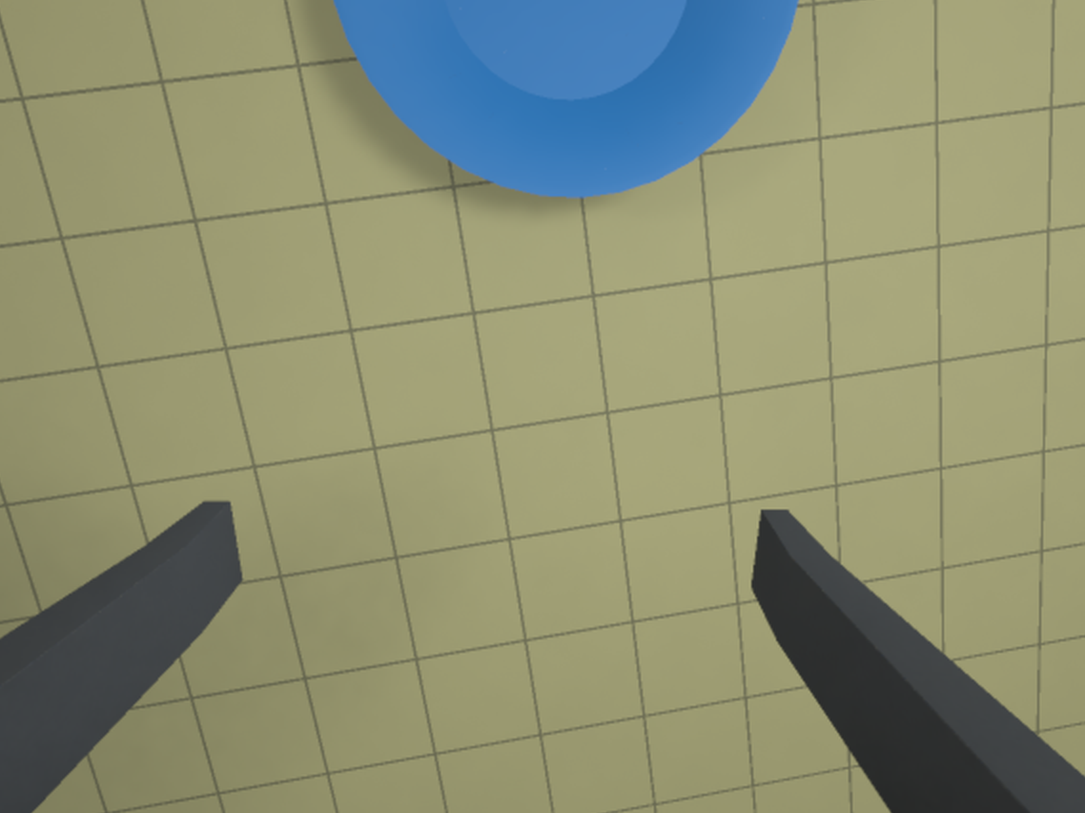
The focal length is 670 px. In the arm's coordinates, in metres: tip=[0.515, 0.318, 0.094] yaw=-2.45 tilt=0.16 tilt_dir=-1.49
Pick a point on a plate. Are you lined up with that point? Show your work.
Plate: pixel (567, 50)
Where the gripper would land: (492, 422)
Offset right in the image ~ 0.023 m
Offset up in the image ~ 0.121 m
Image right, in the arm's axes = (cos(yaw), sin(yaw)) = (cos(-2.45), sin(-2.45)) = (-0.770, -0.638)
Image up, in the arm's axes = (-sin(yaw), cos(yaw)) = (0.638, -0.770)
Move = offset right * image right + offset up * image up = 0.023 * (-0.770, -0.638) + 0.121 * (0.638, -0.770) = (0.059, -0.108) m
New position = tip + move = (0.515, 0.318) + (0.059, -0.108) = (0.574, 0.210) m
Distance to move = sqrt(0.059**2 + (-0.108)**2) = 0.123 m
Lined up (within 0.02 m)? 0.123 >= 0.02, so no
